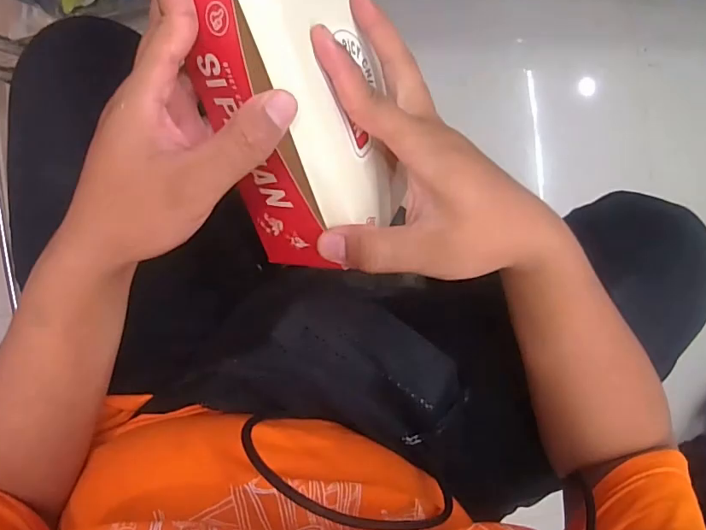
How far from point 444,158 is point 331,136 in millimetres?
60

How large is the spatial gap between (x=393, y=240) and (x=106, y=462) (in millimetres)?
240

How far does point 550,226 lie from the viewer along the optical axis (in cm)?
29.8

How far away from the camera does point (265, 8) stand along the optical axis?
217 mm

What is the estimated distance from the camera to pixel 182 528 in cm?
21.2

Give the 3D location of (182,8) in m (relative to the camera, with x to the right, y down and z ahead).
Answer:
(-0.076, -0.120, 0.216)

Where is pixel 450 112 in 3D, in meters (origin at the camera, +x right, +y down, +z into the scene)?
(0.214, -0.317, 1.077)

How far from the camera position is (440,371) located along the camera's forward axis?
1.243 ft

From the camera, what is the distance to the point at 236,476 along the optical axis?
0.290 m

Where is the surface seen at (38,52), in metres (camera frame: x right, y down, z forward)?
(-0.302, -0.209, 0.420)

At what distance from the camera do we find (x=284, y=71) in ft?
0.773

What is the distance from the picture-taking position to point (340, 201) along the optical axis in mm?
279

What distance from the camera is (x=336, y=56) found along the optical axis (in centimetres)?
24.9

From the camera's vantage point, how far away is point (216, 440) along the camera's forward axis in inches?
12.27
